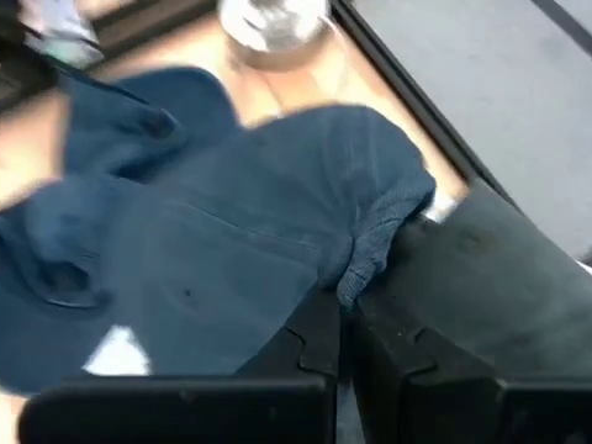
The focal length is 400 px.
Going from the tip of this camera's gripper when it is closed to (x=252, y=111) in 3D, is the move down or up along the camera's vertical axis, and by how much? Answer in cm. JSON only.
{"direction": "up", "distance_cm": 14.8}

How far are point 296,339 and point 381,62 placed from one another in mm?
447

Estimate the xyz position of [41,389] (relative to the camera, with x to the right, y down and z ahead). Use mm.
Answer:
(-242, 159, 374)

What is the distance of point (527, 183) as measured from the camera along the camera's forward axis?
1.287 meters

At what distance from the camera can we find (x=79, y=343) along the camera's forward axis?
38.4cm

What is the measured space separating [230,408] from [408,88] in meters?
0.458

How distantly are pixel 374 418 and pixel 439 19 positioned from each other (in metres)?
1.760

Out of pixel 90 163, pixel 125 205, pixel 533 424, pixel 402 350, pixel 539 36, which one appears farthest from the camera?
pixel 539 36

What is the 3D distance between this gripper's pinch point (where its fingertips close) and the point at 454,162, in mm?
344

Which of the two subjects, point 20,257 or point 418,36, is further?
point 418,36

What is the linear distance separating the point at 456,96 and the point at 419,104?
1.128m

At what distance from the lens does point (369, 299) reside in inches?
3.44

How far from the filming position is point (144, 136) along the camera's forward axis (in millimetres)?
448

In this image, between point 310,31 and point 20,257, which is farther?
point 310,31

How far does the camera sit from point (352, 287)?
0.093 metres

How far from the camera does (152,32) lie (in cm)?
50.6

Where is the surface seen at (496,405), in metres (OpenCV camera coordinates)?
(0.018, 0.016, 0.035)

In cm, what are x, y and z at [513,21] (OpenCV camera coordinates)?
(82.7, -76.1, 149.4)

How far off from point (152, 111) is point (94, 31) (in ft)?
0.574

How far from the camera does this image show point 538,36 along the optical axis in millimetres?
1462

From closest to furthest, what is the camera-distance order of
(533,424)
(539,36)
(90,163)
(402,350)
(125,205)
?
(533,424) < (402,350) < (125,205) < (90,163) < (539,36)

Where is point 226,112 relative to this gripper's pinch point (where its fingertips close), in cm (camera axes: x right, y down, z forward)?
(-8.9, -14.2, 33.9)

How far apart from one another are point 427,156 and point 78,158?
0.384 metres

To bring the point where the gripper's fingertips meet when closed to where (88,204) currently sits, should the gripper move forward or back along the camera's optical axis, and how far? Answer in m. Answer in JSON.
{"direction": "forward", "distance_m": 0.270}

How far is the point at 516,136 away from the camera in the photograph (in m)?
1.344

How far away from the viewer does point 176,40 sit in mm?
512

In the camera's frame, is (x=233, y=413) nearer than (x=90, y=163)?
Yes
